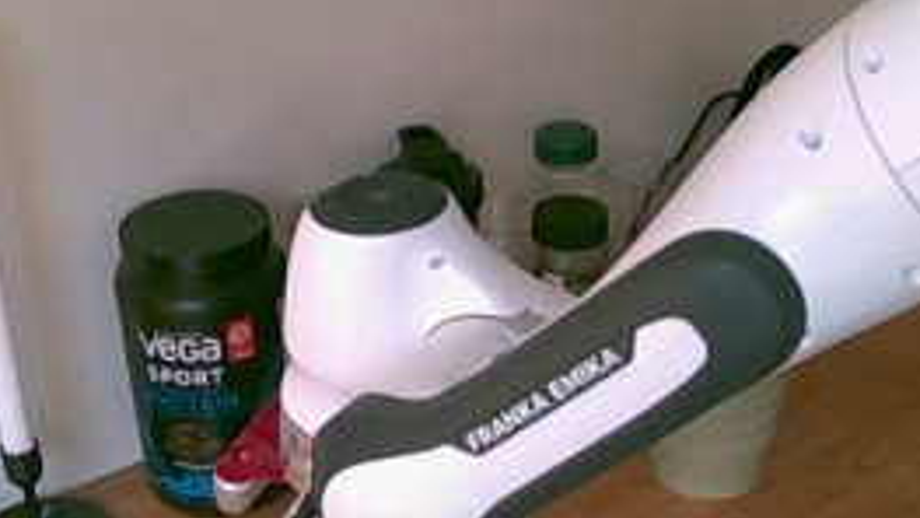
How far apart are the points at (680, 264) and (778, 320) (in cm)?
4.1
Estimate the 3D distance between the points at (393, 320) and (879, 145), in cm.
26.9
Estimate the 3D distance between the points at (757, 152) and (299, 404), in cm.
31.2
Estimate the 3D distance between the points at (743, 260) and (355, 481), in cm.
20.1
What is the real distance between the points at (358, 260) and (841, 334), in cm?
24.0
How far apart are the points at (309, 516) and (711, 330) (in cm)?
29.8
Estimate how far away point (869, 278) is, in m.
0.508
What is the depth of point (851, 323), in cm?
52.3
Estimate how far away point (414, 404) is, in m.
0.606
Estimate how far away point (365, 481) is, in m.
0.606
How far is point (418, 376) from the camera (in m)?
0.637
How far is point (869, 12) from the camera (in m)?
0.504
